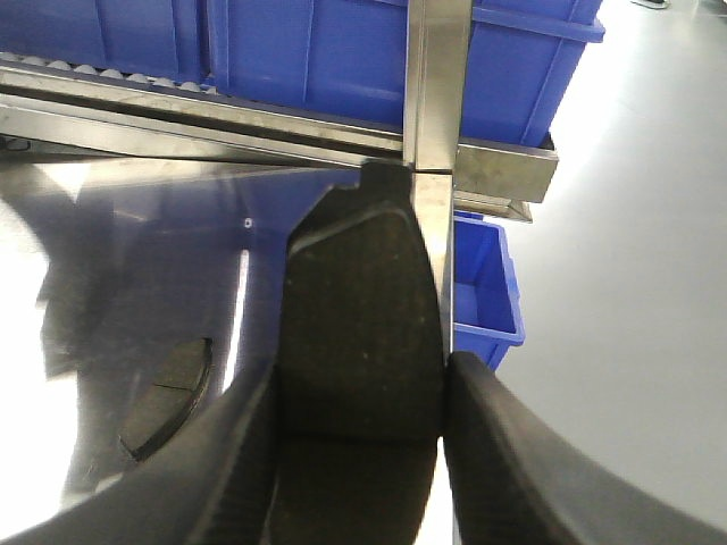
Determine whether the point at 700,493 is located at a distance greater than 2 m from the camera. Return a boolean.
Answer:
false
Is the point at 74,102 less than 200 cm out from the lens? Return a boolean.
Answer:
true
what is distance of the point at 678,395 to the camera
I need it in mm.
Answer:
1395 mm
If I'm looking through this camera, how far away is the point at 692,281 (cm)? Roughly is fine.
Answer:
171 cm
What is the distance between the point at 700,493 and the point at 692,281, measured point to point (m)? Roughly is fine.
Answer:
0.71 m
